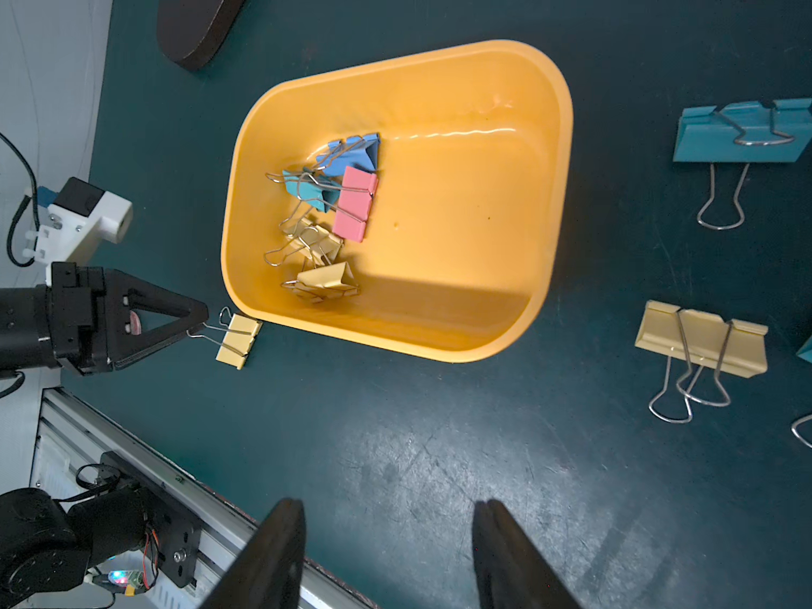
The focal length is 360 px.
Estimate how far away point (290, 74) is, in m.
0.36
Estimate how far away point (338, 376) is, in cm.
30.9
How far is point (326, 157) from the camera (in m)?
0.31
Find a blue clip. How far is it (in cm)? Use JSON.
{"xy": [758, 131], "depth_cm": 18.2}
